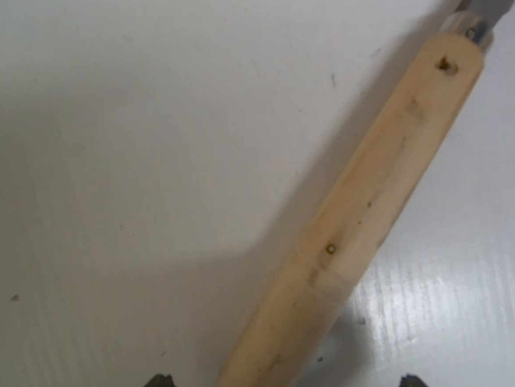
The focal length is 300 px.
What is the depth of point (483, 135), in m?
0.10
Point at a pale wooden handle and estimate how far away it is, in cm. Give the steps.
Position in the image: (280, 341)
Endpoints: (320, 209), (380, 245)
Apparent size = sqrt((380 - 320)^2 + (245 - 209)^2) = 70 px
True size: about 2.1 cm
Depth = focal length * true size / apparent size = 300 * 2.1 / 70 = 9.0 cm
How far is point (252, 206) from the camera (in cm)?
10.5
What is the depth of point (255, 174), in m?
0.10
